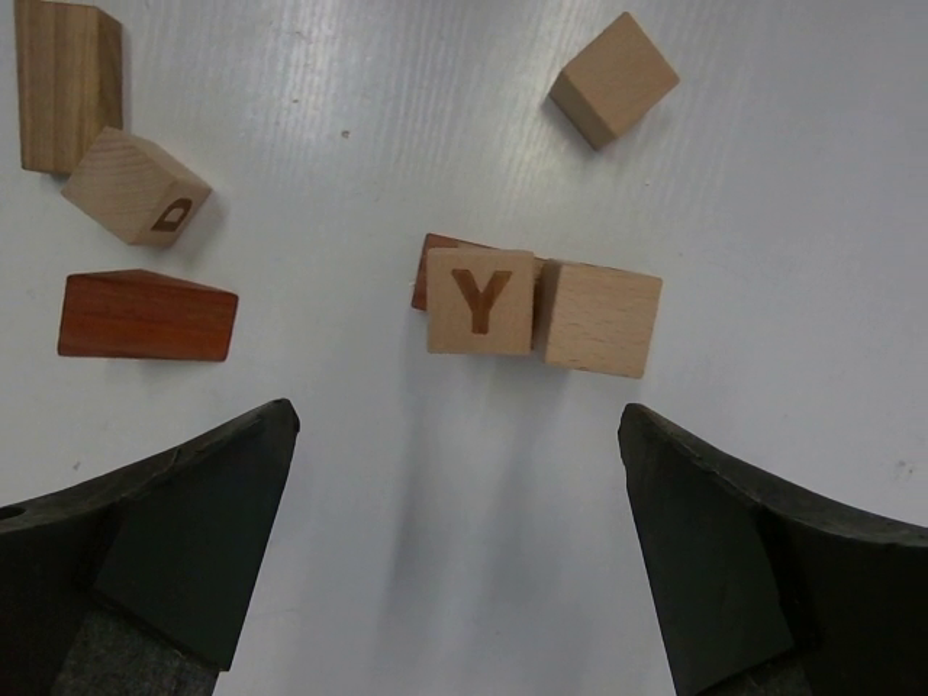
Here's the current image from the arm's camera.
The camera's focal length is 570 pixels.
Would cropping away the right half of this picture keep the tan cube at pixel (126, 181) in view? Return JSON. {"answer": "yes"}
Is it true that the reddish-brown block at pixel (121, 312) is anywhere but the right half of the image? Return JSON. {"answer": "yes"}
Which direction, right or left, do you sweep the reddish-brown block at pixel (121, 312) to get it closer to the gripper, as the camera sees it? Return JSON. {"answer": "right"}
